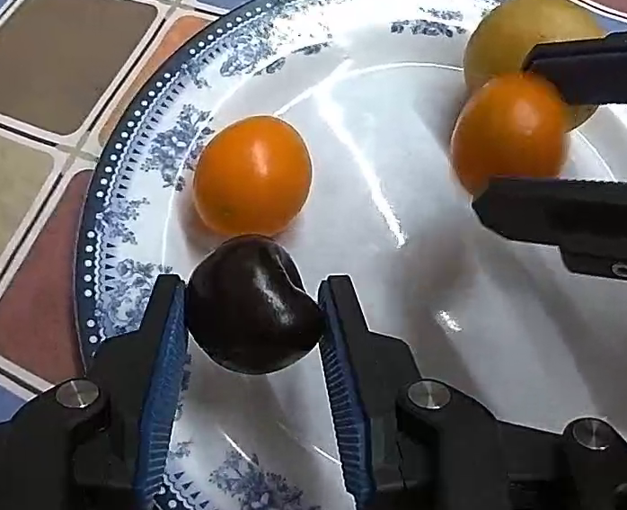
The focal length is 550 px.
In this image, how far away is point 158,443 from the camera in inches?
3.26

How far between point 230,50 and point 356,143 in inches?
2.10

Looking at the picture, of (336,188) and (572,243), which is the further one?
(336,188)

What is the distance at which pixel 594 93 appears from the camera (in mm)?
125

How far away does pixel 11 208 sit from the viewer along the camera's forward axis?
0.161 metres

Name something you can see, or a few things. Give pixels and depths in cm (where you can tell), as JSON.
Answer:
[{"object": "orange", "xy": [511, 135], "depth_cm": 11.6}, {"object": "yellow fruit", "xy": [529, 40]}, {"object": "dark plum", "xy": [251, 306], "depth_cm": 10.8}, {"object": "blue-and-white plate", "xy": [439, 297], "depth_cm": 15.9}]

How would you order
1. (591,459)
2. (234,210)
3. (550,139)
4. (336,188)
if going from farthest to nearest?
(336,188)
(234,210)
(550,139)
(591,459)

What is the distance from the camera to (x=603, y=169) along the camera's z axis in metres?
0.179

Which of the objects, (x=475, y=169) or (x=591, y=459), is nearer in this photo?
(x=591, y=459)

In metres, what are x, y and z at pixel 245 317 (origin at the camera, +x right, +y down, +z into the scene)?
(-0.013, 0.012, 0.107)

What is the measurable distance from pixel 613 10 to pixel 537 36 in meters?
0.118

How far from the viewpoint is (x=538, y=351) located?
154 millimetres

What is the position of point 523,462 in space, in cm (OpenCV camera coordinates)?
(3.1, 3.2, 7.5)

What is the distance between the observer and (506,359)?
15.2 cm

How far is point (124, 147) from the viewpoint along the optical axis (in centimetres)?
15.8

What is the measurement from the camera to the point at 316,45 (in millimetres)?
184

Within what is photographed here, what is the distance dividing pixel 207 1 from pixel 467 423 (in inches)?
7.39

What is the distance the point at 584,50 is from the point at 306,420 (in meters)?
0.117
